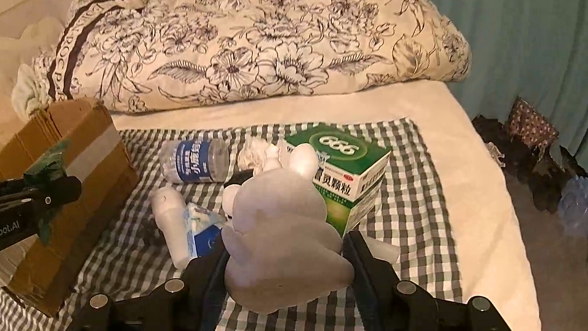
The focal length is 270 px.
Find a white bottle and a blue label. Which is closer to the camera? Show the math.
White bottle: at (172, 222), depth ≈ 27.6 cm
Blue label: at (194, 162), depth ≈ 34.0 cm
Depths: 27.6 < 34.0
Closer to the camera: white bottle
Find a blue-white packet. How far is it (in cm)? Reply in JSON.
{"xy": [205, 235], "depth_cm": 26.1}
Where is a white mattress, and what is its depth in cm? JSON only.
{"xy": [463, 153], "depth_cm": 35.9}
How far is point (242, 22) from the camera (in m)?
0.506
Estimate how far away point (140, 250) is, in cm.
29.4
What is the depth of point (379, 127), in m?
0.402
